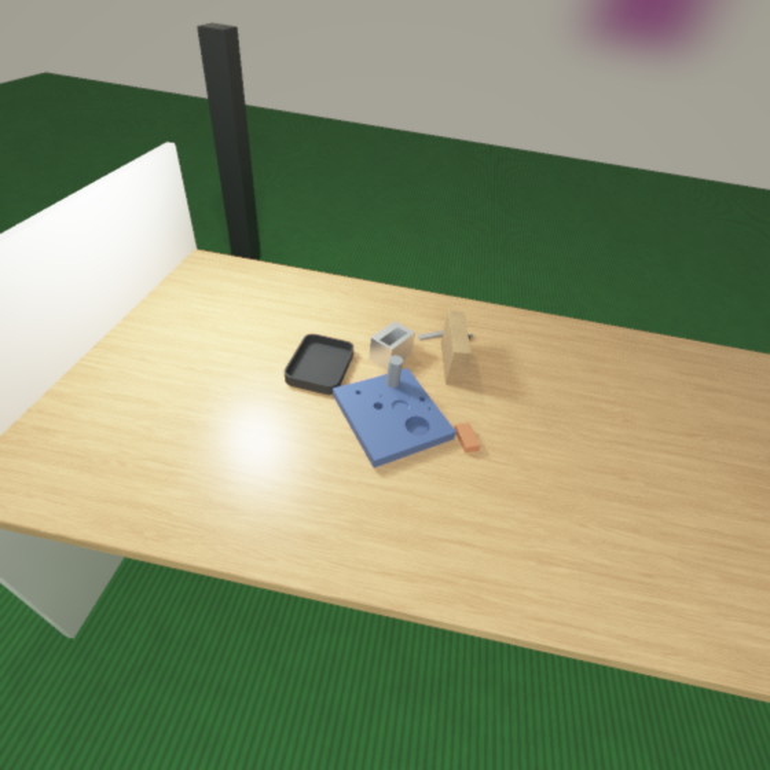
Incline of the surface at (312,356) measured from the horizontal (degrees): 0
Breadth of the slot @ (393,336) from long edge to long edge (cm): 3.1
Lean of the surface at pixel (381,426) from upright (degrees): 90
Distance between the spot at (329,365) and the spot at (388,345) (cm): 14.6
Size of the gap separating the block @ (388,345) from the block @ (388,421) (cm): 2.7
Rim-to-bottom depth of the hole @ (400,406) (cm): 0.5
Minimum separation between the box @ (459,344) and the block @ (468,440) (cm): 12.7
